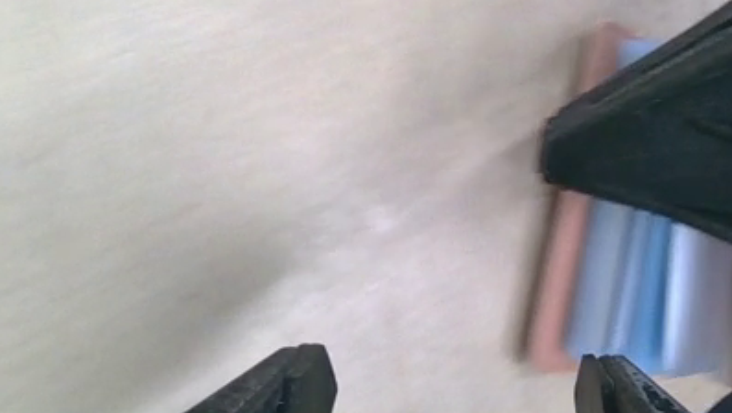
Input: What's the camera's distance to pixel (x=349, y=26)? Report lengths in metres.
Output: Around 0.194 metres.
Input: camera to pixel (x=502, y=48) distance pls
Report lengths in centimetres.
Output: 21.7 centimetres.
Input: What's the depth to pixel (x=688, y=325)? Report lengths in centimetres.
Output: Close to 22.2 centimetres.
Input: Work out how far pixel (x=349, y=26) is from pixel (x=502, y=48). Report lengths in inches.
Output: The distance is about 1.8 inches.
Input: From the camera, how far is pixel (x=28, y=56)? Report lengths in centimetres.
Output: It's roughly 16.3 centimetres from the lens.
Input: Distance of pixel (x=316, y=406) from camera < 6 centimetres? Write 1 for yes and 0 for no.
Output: 0
